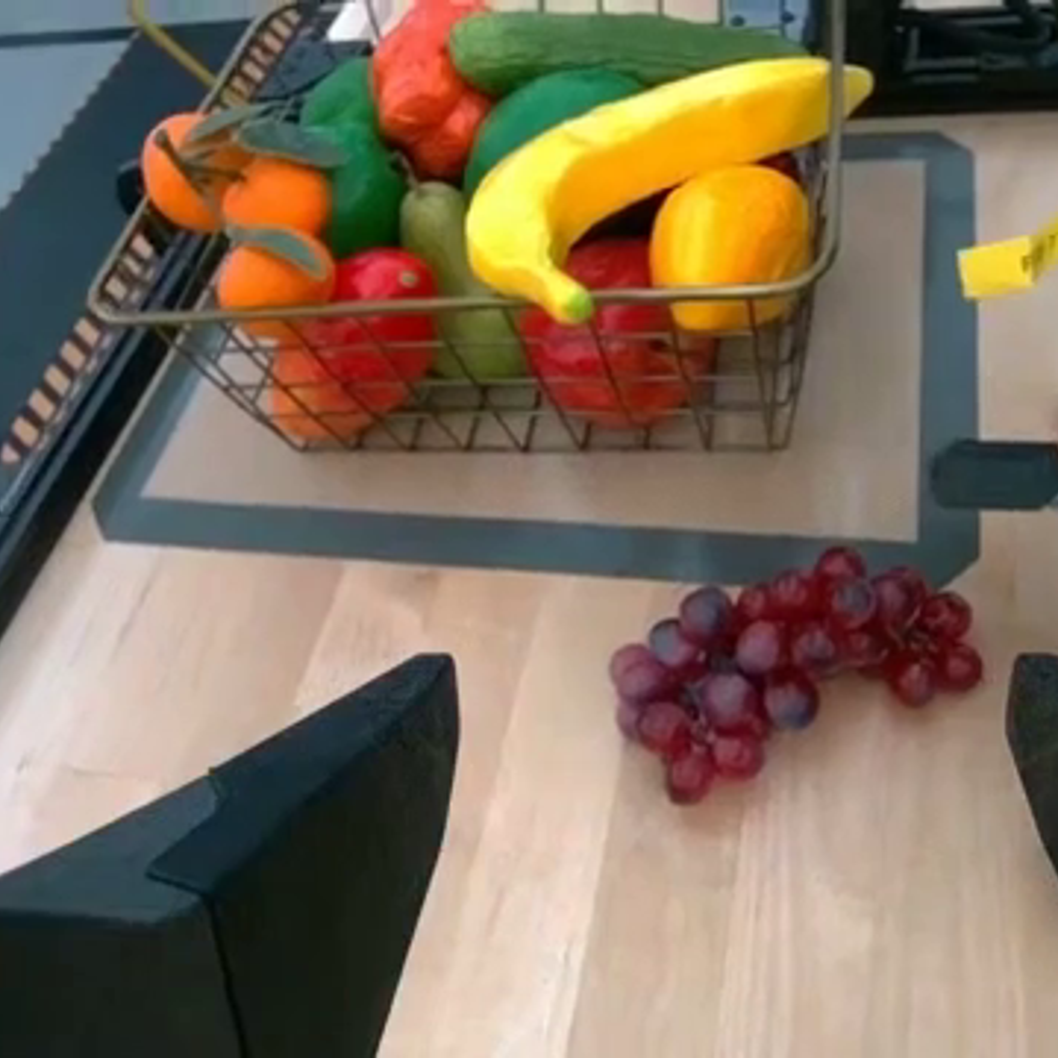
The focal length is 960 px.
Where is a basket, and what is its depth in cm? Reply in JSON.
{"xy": [700, 395], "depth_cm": 43.2}
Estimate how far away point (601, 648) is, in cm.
38.0
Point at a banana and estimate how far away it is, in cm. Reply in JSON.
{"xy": [733, 116], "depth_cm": 35.6}
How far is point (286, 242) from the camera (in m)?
0.337
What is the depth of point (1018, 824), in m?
0.317
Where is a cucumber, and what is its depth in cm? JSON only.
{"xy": [530, 48], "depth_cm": 38.9}
